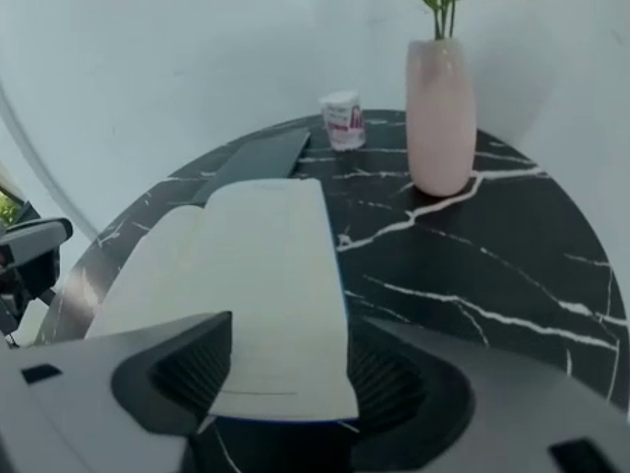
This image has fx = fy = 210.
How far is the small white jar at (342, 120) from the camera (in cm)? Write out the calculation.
Actual size ≈ 4.9 cm
Edge pixels: (325, 124), (361, 117)
Size in the image = √((361 − 325)² + (124 − 117)²) = 37 px
Depth = focal length × actual size ÷ size in the image = 210 × 4.9 ÷ 37 = 27.8 cm
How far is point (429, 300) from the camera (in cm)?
10.7
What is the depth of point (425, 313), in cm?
10.3
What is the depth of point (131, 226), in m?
0.376
